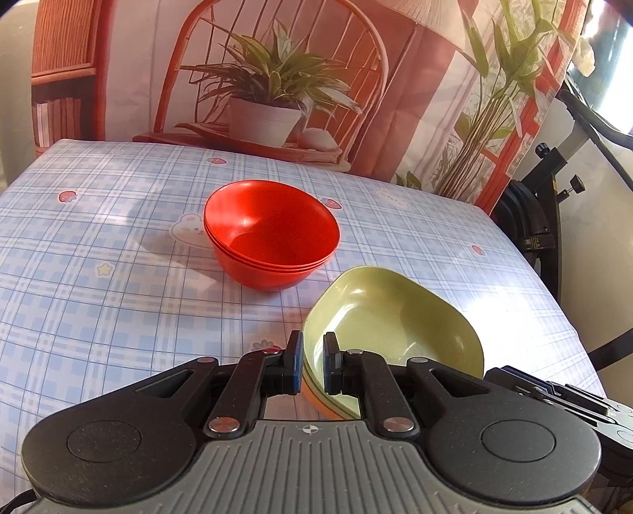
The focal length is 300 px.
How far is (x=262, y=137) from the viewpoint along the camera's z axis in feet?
1.77

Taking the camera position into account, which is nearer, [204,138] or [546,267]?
[204,138]

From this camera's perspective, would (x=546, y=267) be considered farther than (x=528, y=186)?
No

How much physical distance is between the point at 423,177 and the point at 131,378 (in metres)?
0.73

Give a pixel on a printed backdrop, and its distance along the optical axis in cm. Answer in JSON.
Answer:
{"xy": [277, 79], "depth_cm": 46.2}

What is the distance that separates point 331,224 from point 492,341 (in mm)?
245

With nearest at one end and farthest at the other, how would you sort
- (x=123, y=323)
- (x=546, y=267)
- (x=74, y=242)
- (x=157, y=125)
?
(x=123, y=323) < (x=74, y=242) < (x=157, y=125) < (x=546, y=267)

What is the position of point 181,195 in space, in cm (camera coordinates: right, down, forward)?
(-15.6, -8.7, 32.8)

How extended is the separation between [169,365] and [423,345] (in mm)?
209

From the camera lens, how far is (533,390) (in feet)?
0.47

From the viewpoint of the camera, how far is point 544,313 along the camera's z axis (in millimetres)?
395

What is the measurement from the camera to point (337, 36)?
411 millimetres

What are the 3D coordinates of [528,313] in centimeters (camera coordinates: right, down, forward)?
(34.9, 7.4, 37.6)

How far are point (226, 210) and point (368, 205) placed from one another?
24.8cm

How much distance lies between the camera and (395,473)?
0.04 meters

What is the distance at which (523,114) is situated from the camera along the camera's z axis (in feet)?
1.85

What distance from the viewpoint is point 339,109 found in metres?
0.53

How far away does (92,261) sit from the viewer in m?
0.22
